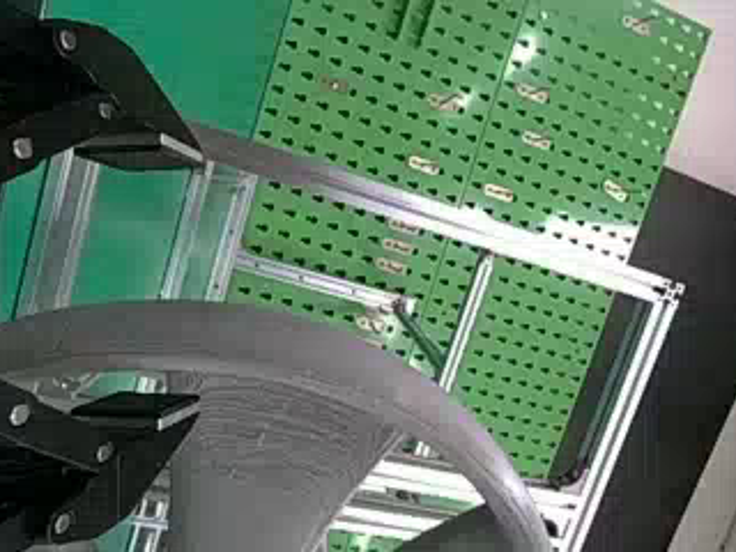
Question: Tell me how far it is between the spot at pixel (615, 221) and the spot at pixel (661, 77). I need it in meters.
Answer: Looks like 0.382m.

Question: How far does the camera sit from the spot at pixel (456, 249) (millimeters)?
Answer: Somewhere near 1206mm.

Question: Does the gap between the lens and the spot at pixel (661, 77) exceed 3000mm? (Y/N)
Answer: N

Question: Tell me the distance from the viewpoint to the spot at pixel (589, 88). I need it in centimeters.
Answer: The camera is 118.2cm from the spot at pixel (589, 88).

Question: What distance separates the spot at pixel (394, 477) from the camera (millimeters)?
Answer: Maybe 369mm.

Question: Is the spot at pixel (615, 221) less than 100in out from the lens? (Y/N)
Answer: Y

